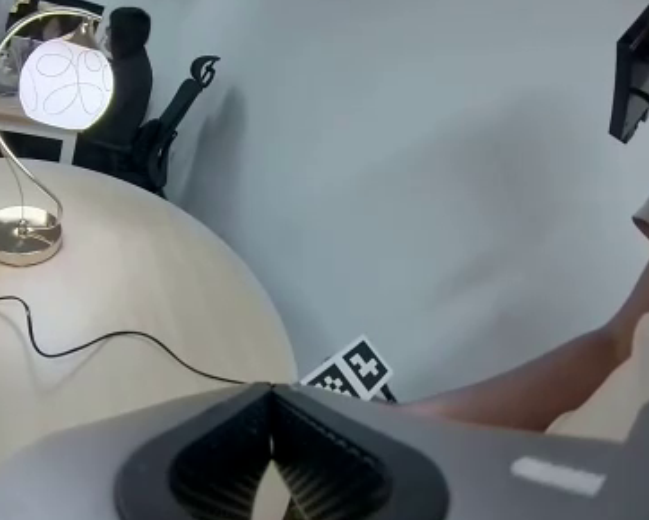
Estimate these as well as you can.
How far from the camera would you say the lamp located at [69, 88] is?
About 0.199 meters
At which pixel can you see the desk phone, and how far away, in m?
No desk phone in this image
